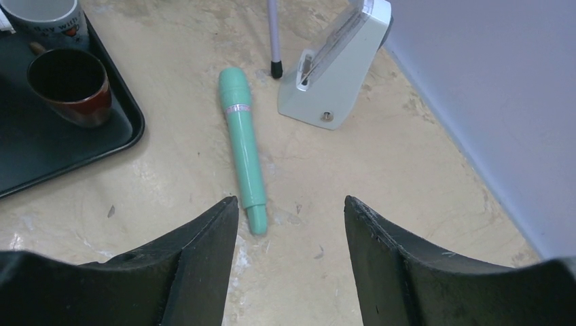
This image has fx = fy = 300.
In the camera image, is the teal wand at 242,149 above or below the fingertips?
above
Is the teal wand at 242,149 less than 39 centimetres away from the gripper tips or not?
yes
